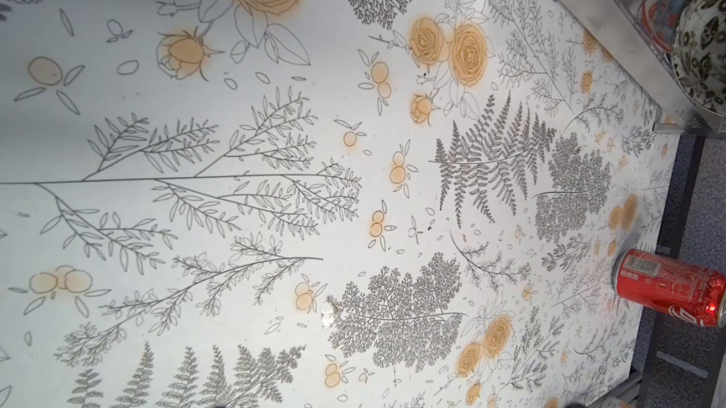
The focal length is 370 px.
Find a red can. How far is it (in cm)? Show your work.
Location: (690, 292)
Edges: (664, 312), (681, 261)
Size in the image = √((681 - 664)² + (312 - 261)²) = 54 px
True size ≈ 6.1 cm
Distance = focal length · true size / size in the image = 370 · 6.1 / 54 = 41.8 cm
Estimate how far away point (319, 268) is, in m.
0.23
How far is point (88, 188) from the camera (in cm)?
15.1
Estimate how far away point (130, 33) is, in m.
0.15
